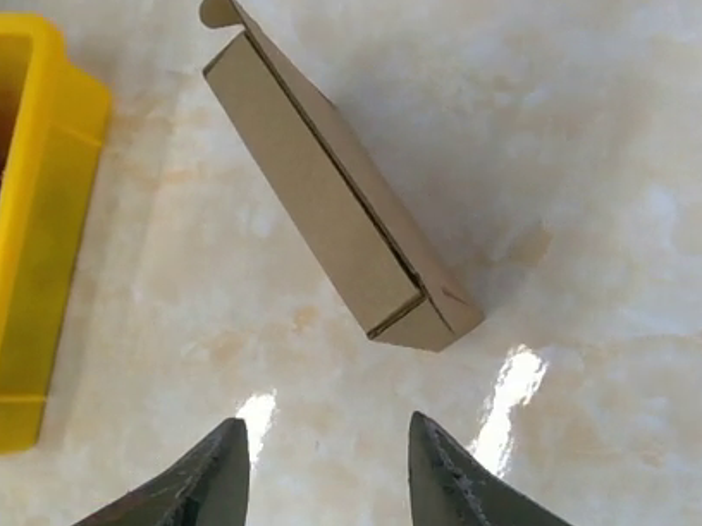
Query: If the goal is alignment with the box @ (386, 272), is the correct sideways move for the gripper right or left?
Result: right
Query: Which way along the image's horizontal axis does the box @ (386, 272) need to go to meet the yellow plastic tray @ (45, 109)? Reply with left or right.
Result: left
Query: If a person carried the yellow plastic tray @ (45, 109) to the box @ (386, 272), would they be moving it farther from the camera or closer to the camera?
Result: closer
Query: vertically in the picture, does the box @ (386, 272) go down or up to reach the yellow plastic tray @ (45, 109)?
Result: up
